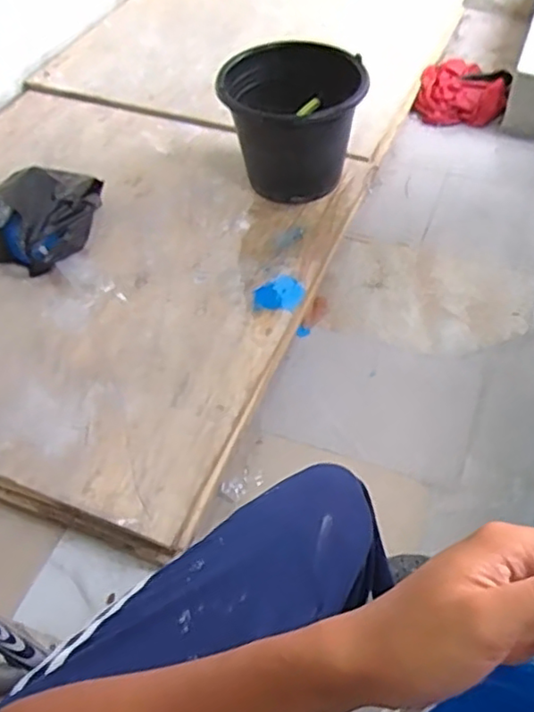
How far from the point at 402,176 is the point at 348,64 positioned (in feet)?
1.09

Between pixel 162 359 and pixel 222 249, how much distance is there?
345 millimetres

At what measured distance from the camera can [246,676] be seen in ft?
1.06

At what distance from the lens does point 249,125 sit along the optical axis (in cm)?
135.9

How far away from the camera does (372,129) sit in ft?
5.50

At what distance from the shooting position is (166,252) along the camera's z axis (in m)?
1.47

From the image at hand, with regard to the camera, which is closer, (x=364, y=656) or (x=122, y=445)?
(x=364, y=656)

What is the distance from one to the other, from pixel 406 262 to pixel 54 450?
89.7 cm

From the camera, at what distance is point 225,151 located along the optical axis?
166.3cm

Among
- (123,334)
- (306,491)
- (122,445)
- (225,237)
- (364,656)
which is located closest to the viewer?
(364,656)

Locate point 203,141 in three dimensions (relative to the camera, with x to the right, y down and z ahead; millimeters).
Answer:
(-169, -570, 1703)

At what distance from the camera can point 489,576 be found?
0.966ft

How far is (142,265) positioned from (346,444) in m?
0.61

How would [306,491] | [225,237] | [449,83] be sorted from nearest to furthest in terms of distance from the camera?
[306,491], [225,237], [449,83]

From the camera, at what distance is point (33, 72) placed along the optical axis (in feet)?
6.60

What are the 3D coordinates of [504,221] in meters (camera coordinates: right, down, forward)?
(0.596, -0.337, 1.576)

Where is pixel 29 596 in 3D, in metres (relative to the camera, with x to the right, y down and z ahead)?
(-0.407, 0.412, 1.102)

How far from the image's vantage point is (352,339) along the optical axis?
4.526 feet

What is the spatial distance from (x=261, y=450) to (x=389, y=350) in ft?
1.17

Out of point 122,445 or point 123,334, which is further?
point 123,334

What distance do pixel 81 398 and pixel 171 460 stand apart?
22.5 centimetres

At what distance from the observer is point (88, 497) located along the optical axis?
3.540 feet
